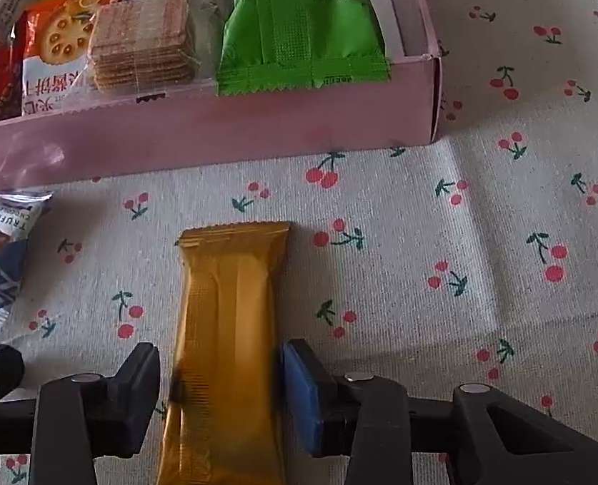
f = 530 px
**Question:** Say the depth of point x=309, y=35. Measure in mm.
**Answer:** 161 millimetres

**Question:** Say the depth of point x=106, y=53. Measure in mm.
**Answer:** 160 millimetres

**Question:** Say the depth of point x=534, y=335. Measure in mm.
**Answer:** 156 millimetres

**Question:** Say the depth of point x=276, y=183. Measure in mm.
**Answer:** 199 millimetres

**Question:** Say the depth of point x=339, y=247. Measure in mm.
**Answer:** 183 millimetres

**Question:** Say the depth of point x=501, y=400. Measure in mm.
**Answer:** 87 millimetres

